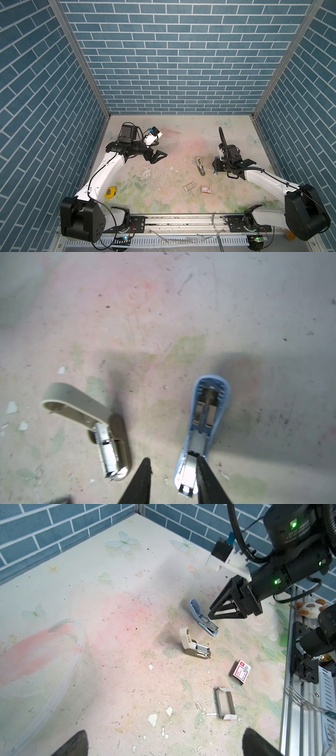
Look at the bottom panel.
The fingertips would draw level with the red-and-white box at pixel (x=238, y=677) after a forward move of 23.2 cm.
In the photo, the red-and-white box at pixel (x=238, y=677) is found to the right of the gripper.
